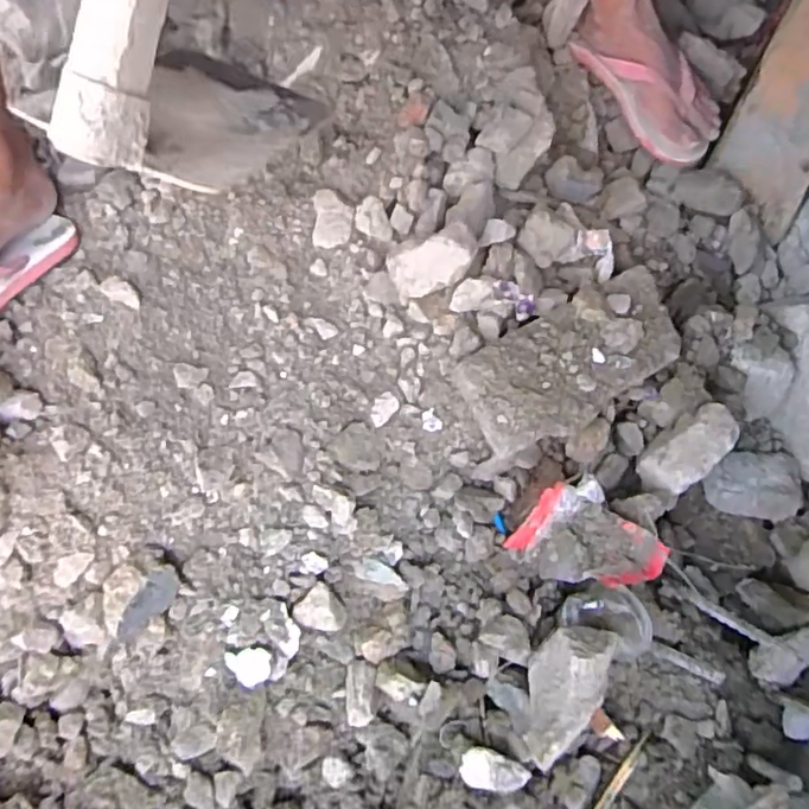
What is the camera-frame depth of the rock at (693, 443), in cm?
68.3
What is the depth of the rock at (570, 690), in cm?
60.6
